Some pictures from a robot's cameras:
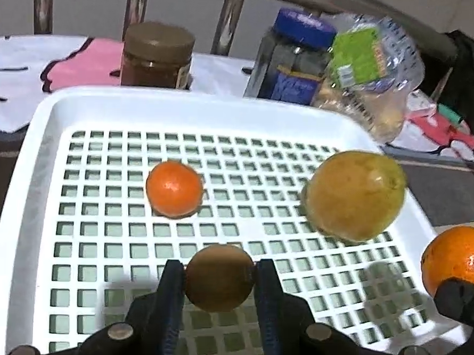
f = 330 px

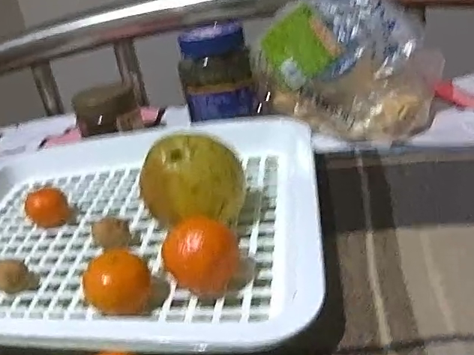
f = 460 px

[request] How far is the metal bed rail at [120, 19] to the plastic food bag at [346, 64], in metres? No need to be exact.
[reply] 0.34 meters.
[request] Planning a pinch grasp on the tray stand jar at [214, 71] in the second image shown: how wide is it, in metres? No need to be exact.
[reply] 0.07 meters.
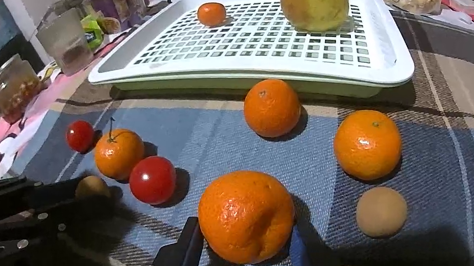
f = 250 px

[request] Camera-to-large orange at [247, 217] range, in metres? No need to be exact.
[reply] 0.10 meters.
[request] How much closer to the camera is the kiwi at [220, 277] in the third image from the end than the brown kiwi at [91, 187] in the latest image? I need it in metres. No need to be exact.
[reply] 0.04 meters.
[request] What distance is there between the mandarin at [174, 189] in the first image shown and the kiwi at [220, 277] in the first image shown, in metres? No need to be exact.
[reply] 0.10 meters.
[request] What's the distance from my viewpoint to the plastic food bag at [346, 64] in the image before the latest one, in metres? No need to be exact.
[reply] 0.38 meters.
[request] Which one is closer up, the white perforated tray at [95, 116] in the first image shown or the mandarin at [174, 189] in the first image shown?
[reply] The mandarin.
